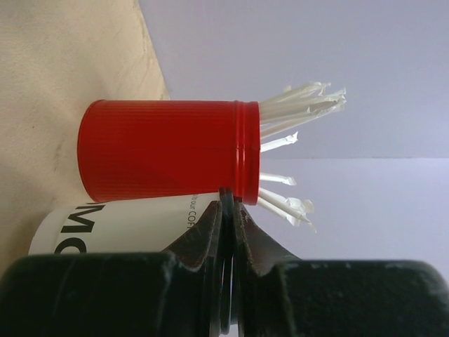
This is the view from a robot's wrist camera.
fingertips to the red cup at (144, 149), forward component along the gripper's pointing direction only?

Approximately 8.1 cm

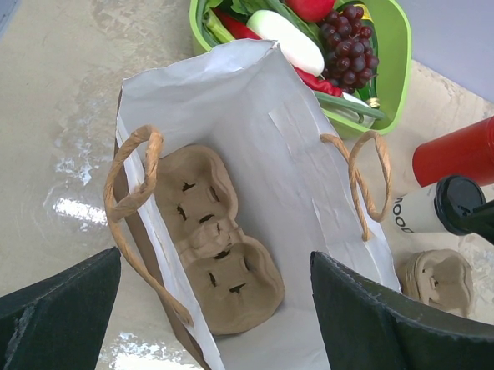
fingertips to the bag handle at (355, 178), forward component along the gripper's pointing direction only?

Approximately 6.1 cm

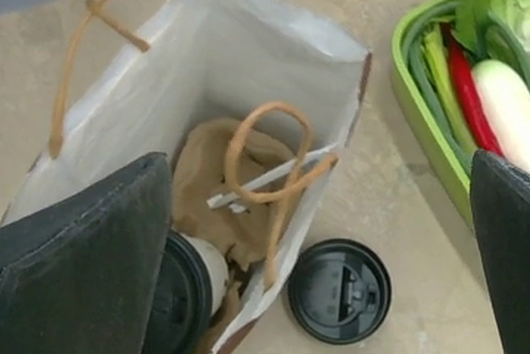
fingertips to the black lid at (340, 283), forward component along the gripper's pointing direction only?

Approximately 12.4 cm

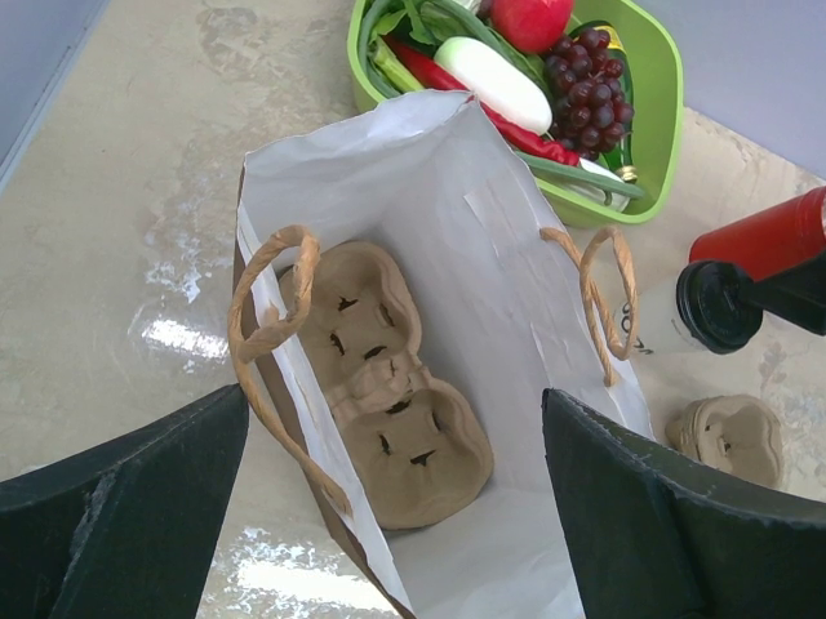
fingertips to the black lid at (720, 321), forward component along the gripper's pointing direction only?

Approximately 20.4 cm

